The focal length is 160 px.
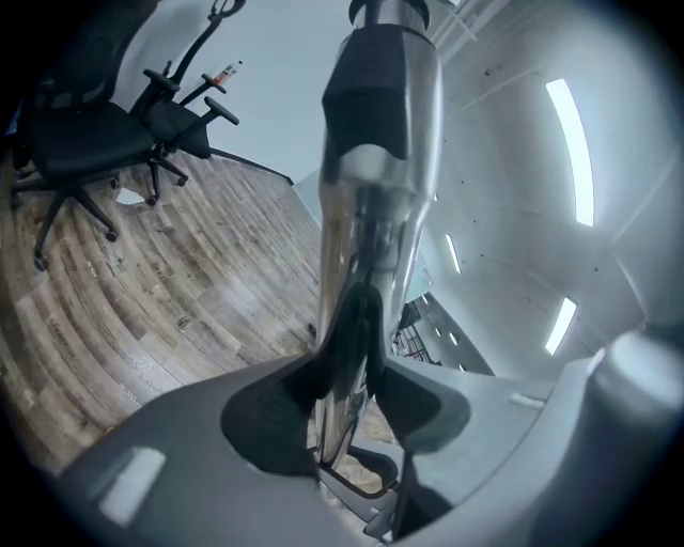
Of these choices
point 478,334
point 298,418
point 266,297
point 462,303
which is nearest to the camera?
point 298,418

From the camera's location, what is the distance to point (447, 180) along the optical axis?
342.2cm

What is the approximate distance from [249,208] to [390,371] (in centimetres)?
221.1

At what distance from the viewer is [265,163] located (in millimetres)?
2547

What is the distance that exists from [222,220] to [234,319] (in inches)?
37.00

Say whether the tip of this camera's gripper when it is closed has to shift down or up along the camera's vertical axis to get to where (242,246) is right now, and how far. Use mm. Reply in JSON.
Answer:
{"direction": "up", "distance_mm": 330}

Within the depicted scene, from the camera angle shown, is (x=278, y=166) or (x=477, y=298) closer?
(x=278, y=166)

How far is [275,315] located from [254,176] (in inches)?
95.21

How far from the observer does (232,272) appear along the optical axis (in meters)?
1.111

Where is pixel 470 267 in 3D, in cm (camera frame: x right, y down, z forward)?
(380.5, -24.9, 408.1)

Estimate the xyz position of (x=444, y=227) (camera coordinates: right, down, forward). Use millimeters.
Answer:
(3232, -1568, 4565)

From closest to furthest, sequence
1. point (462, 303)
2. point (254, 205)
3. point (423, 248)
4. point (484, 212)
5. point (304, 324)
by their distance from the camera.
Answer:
point (304, 324), point (254, 205), point (484, 212), point (462, 303), point (423, 248)

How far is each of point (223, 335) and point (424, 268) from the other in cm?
551.4

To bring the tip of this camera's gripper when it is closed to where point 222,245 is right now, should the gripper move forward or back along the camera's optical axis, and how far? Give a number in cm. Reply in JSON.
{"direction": "forward", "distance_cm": 102.8}

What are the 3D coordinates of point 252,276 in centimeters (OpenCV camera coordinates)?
(-78.4, 0.2, 130.4)

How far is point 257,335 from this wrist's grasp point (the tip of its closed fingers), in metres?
1.178

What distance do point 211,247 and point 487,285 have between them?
5.442 meters

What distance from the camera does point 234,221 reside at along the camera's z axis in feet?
4.571

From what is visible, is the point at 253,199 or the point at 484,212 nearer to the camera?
the point at 253,199

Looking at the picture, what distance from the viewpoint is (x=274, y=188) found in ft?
9.342

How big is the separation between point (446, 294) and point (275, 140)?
5875 mm

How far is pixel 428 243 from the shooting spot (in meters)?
4.762

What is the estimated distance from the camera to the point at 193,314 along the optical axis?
70.2 cm

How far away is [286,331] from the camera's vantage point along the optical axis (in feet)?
4.412

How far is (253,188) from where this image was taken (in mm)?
2075

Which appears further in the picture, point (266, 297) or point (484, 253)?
point (484, 253)

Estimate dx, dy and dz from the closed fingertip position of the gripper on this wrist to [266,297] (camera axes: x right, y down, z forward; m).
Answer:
(-0.675, 0.136, 1.226)
